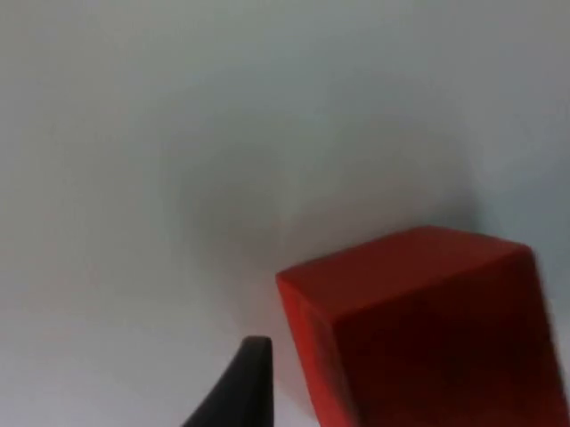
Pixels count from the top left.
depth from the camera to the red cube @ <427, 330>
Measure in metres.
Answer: 0.116 metres
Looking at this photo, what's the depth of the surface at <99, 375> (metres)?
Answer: 0.149 metres
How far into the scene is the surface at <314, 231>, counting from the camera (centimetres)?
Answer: 16.2 centimetres
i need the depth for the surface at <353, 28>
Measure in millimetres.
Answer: 162 millimetres
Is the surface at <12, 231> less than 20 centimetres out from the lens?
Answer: yes
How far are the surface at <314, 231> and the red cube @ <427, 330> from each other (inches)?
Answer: 2.2 inches
